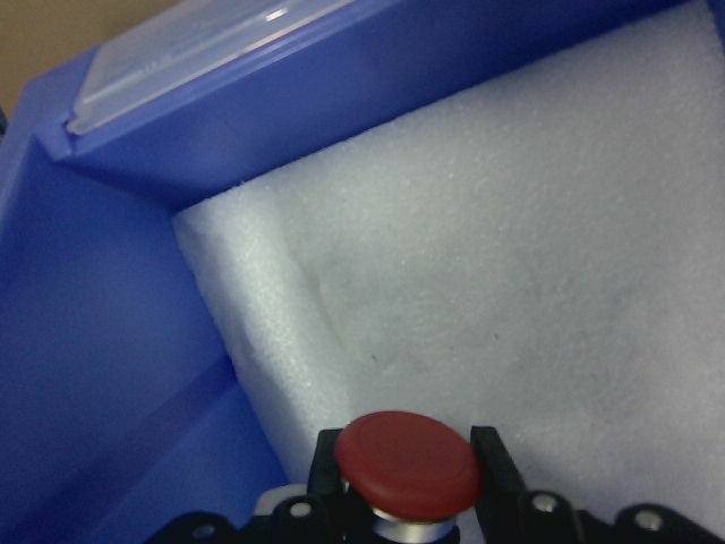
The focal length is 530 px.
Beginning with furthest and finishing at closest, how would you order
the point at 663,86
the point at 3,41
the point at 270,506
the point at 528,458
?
the point at 3,41
the point at 528,458
the point at 663,86
the point at 270,506

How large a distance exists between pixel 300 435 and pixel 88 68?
0.13 meters

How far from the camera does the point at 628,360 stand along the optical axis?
157mm

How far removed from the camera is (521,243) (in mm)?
155

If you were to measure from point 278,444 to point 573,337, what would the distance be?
0.340 ft

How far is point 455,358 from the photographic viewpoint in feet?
0.54

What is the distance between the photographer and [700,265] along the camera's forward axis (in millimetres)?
148

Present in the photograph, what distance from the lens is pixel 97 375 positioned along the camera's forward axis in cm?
12.8

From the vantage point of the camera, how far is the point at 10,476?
10.0 centimetres

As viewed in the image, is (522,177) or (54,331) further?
(522,177)

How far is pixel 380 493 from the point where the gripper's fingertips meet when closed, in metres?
0.04

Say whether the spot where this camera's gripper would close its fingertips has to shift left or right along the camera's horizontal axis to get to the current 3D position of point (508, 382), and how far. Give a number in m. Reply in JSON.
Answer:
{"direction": "right", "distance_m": 0.032}

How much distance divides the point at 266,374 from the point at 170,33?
10.6 cm

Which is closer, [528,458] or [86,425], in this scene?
[86,425]

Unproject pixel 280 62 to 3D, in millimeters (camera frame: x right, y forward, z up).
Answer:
(-20, 124, 50)

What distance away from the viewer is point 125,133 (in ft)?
0.43

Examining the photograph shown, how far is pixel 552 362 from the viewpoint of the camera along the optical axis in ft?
0.53

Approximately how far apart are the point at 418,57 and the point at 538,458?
126 mm

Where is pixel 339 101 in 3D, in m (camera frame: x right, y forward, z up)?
(-0.007, 0.143, 0.047)

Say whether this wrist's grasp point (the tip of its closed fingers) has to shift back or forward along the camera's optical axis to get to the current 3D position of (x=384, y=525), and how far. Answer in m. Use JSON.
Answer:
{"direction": "back", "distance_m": 0.038}

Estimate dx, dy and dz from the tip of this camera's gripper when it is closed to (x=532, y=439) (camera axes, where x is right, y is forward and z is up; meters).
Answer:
(0.040, 0.006, 0.005)

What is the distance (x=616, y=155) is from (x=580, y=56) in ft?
0.10

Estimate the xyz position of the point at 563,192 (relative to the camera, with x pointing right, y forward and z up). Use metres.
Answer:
(0.057, 0.151, 0.024)

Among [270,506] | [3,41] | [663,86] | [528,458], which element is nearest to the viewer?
[270,506]

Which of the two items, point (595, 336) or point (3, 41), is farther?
point (3, 41)

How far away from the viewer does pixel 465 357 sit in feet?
0.54

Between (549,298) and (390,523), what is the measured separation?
79 millimetres
